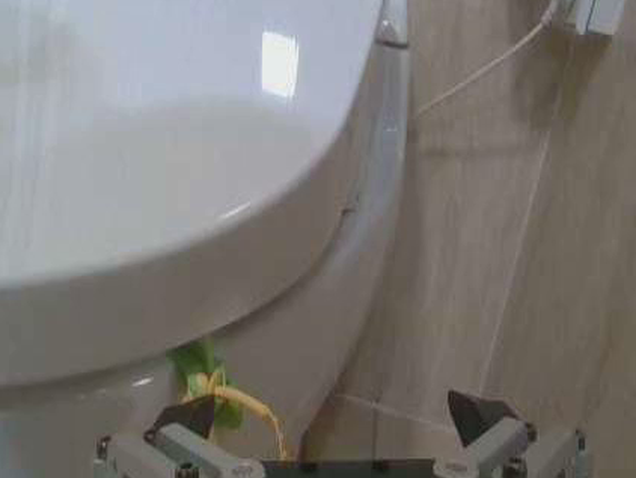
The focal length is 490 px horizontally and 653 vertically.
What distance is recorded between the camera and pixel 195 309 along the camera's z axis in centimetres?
22.8

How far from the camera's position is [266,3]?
1.402 feet

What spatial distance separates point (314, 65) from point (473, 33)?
496 mm

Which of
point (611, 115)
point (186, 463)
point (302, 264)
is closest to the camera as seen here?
point (186, 463)

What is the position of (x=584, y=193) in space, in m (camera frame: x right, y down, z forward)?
(0.334, -0.043, 0.608)

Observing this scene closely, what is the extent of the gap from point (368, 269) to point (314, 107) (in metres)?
0.180

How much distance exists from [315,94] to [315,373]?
0.496ft

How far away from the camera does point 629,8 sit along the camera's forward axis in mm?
588

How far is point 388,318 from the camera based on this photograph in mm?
848

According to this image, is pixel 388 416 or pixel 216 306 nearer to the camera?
pixel 216 306

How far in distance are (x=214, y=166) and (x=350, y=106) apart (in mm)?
122

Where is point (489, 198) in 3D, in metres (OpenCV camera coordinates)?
(0.276, -0.049, 0.783)

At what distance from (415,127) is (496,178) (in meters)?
0.143

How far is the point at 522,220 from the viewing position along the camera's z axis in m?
0.781

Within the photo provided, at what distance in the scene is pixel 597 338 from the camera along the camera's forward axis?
20.00 inches

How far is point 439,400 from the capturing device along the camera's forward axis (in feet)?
2.773

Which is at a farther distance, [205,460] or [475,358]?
[475,358]

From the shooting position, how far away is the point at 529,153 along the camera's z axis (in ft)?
2.511

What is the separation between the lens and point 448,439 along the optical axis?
0.847 metres

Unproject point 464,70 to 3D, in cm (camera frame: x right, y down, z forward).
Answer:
(23.6, -20.3, 78.4)

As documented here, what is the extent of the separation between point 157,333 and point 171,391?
0.025 meters

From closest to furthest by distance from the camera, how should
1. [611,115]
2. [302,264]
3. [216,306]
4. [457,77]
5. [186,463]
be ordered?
[186,463] → [216,306] → [302,264] → [611,115] → [457,77]

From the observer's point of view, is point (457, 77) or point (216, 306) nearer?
point (216, 306)
